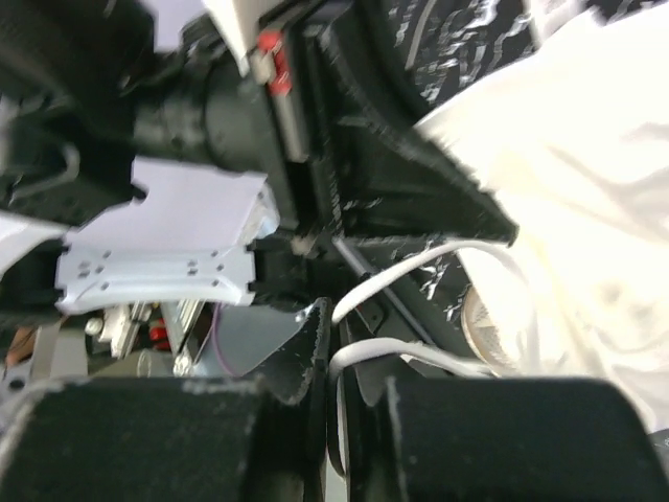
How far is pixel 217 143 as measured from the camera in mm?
179

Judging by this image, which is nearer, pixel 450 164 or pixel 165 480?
pixel 165 480

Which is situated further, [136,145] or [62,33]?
[136,145]

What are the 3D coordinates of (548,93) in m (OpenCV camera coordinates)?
(0.075, -0.058, 0.146)

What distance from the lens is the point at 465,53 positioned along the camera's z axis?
0.47 m

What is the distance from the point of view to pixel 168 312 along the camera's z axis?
1.11 m

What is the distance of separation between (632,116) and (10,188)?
0.27 meters

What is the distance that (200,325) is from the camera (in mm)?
931

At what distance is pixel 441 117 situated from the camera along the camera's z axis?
0.536 feet

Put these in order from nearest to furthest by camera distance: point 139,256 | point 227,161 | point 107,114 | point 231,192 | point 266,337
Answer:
point 107,114 < point 227,161 < point 139,256 < point 266,337 < point 231,192

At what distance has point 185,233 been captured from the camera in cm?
77.7

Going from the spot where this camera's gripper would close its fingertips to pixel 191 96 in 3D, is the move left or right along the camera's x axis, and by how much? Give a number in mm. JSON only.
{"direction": "left", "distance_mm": 60}

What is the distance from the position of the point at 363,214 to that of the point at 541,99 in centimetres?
8.7

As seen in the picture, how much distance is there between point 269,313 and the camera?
0.72 metres

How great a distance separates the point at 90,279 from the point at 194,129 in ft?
1.03

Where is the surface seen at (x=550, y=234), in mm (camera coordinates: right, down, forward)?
(85, -8, 164)

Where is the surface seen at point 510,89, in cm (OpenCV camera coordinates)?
(6.5, -6.2, 15.3)

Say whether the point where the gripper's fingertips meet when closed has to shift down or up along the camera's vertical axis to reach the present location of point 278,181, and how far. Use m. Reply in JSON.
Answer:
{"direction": "up", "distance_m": 0.050}

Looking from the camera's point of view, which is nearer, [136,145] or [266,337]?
[136,145]

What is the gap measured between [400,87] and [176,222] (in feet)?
2.20

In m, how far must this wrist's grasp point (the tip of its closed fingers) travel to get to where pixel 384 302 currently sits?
0.38

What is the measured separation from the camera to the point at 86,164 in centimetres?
19.4

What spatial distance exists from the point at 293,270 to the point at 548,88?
0.37 meters

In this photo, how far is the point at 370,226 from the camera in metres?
0.20

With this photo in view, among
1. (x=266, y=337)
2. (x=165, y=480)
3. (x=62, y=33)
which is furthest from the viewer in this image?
(x=266, y=337)

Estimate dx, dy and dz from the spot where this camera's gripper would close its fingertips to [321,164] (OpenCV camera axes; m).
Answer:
(-0.005, -0.056, 0.018)

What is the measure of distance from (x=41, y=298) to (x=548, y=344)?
445 millimetres
